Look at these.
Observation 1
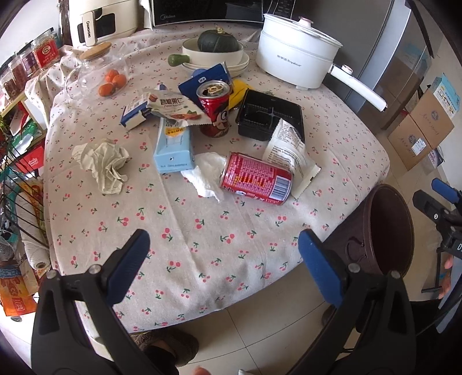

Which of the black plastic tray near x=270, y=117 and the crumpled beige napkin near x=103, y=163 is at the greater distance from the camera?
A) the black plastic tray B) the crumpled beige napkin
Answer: A
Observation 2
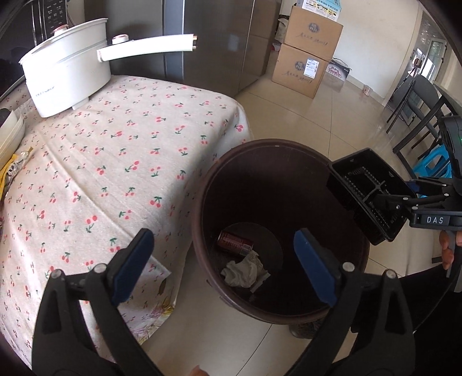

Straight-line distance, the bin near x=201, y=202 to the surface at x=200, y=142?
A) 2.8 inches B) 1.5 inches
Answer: A
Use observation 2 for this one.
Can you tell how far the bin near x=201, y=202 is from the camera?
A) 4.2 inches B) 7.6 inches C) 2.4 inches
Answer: B
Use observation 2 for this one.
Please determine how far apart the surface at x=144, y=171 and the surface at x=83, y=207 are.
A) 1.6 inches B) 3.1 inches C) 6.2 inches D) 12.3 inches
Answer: B
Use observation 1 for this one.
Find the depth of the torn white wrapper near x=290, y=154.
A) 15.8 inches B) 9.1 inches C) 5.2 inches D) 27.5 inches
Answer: B
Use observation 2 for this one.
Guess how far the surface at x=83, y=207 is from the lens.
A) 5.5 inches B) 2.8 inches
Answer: A
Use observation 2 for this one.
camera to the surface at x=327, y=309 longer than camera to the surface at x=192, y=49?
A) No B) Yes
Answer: A
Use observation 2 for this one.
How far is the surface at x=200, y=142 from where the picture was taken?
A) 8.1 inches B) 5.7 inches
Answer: A
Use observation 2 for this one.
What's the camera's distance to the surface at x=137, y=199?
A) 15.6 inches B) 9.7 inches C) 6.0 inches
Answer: C
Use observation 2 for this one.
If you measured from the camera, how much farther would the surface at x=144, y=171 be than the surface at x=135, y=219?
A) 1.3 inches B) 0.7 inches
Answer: A
